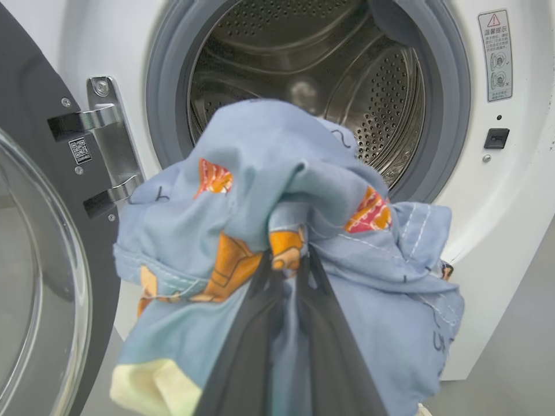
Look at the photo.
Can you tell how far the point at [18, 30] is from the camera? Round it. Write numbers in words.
nineteen centimetres
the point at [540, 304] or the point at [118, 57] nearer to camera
the point at [118, 57]
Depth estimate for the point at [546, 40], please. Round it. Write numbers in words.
twenty-two centimetres
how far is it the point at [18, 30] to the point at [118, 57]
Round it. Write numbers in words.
eight centimetres
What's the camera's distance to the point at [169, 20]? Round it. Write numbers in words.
twenty-four centimetres
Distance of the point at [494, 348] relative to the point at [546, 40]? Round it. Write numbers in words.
fifty-eight centimetres
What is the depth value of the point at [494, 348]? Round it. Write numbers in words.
fifty-five centimetres
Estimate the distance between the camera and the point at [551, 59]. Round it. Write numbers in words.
twenty-three centimetres
